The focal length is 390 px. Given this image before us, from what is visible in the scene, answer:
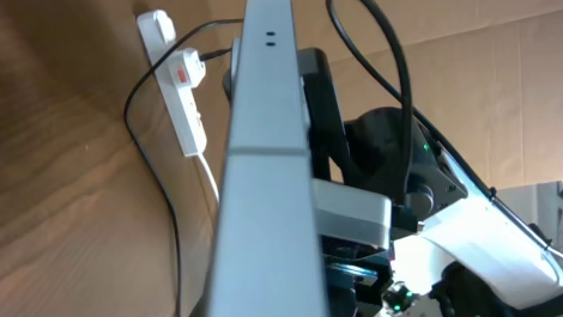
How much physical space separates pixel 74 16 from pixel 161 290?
0.974 ft

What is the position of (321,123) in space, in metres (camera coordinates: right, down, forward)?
(0.026, -0.023, 0.255)

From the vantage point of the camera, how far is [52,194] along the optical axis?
284 millimetres

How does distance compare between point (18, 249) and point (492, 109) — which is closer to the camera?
point (18, 249)

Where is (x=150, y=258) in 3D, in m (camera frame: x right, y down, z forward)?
(-0.141, 0.108, 0.413)

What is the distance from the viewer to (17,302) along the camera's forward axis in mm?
238

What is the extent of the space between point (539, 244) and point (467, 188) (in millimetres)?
128

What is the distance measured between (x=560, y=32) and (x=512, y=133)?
239mm

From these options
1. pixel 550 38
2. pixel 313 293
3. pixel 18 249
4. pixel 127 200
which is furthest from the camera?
pixel 550 38

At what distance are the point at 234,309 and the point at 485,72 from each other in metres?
0.987

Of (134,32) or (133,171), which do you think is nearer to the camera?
(133,171)

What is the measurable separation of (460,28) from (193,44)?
58.2cm

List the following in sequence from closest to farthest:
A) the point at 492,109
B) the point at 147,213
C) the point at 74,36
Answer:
1. the point at 74,36
2. the point at 147,213
3. the point at 492,109

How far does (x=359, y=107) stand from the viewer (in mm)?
963

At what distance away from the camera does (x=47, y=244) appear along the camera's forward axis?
0.271 meters

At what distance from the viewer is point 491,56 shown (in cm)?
88.5

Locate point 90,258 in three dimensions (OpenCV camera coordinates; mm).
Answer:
(-159, 84, 316)

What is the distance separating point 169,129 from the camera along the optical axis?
530mm

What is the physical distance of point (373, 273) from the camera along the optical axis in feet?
0.773

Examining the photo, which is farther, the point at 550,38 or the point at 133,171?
the point at 550,38

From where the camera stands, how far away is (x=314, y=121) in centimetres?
25.6

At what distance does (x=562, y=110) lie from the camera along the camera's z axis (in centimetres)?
92.2

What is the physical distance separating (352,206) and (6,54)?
26.3 centimetres
